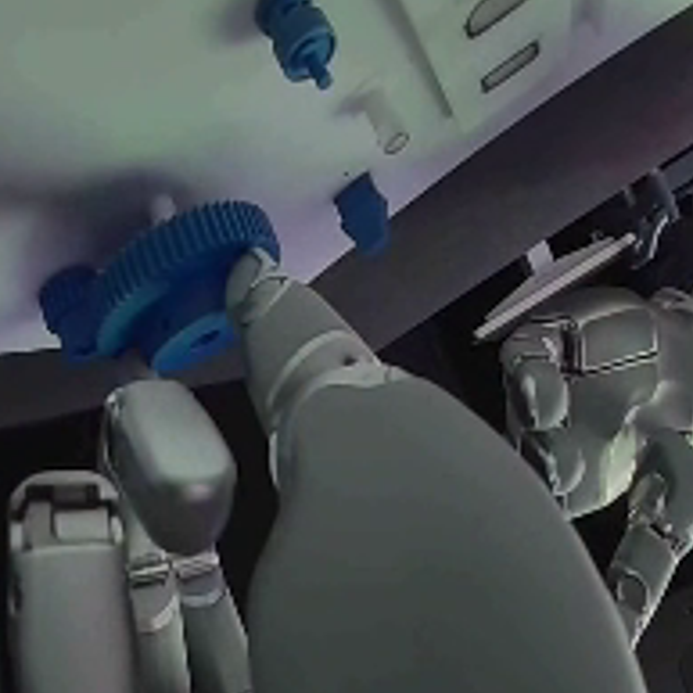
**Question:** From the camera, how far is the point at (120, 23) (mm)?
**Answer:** Approximately 83 mm

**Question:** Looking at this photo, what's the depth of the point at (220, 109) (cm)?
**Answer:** Approximately 12.3 cm

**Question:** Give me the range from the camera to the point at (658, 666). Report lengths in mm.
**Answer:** Approximately 1823 mm

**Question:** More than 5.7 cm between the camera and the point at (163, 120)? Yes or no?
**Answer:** Yes

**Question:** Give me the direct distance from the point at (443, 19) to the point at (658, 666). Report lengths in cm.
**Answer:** Approximately 254.5 cm

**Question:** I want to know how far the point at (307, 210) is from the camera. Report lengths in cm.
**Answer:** Approximately 20.4 cm

